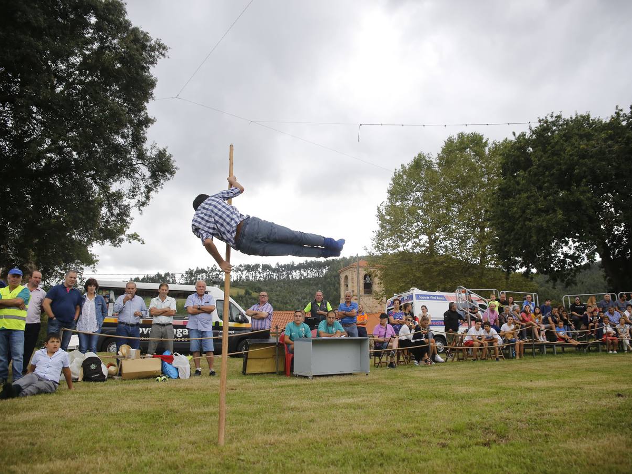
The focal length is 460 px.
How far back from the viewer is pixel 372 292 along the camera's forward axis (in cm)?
5621

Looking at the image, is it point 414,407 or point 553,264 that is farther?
point 553,264

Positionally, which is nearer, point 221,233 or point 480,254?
point 221,233

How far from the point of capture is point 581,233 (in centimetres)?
2169

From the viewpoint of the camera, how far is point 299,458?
11.1 ft

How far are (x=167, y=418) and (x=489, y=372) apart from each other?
21.2 feet

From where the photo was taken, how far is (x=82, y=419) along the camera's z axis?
4.75m

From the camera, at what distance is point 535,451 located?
348cm

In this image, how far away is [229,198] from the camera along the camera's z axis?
4.69m

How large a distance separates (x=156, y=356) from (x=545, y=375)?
717 centimetres

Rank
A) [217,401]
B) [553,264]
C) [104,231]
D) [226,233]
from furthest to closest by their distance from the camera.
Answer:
[553,264] > [104,231] > [217,401] > [226,233]

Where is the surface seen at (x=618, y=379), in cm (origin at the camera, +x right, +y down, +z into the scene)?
(457, 216, 684)

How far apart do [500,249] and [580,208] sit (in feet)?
14.7

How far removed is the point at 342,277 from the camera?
186 ft

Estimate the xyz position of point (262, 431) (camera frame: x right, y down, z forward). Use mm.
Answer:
(-497, 1808, 4248)

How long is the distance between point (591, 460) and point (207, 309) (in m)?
7.43

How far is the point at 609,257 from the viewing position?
77.3ft

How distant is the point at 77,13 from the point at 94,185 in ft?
19.2

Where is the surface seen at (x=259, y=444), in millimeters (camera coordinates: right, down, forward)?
(-466, 1724, 3794)

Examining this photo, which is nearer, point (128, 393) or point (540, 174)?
point (128, 393)

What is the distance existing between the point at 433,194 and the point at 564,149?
377 inches

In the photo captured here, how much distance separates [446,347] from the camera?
486 inches

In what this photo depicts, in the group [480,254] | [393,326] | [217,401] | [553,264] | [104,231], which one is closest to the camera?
[217,401]
